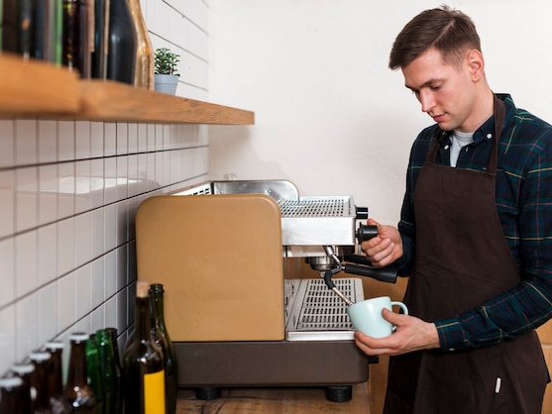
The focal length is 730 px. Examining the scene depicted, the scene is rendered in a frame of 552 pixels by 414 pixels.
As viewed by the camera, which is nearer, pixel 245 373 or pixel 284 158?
pixel 245 373

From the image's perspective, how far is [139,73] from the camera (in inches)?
55.1

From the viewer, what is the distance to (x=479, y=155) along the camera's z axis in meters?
1.68

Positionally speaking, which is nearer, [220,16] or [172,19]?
[172,19]

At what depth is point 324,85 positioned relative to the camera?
8.60 feet

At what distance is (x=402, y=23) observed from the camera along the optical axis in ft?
8.39

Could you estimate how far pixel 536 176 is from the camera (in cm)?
155

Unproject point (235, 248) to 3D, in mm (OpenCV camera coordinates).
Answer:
(-82, 83, 1481)

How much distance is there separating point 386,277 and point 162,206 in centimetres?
56

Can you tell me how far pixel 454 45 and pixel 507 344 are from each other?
2.26 feet

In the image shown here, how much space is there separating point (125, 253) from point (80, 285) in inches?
10.7

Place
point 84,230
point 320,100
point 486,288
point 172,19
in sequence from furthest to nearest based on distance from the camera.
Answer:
point 320,100 > point 172,19 > point 486,288 > point 84,230

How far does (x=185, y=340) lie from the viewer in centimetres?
152

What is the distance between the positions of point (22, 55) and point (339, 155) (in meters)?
1.86

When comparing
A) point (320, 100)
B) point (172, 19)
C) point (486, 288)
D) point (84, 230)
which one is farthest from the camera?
point (320, 100)

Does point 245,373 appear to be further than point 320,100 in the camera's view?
No

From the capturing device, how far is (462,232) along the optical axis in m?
1.71

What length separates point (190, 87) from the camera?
2349 mm

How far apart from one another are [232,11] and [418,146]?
106 centimetres

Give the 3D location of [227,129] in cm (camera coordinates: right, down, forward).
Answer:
(-18, -28, 268)

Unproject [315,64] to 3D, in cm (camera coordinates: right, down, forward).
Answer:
(14, -51, 262)

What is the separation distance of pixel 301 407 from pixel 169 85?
2.54ft

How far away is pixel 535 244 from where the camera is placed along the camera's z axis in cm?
155
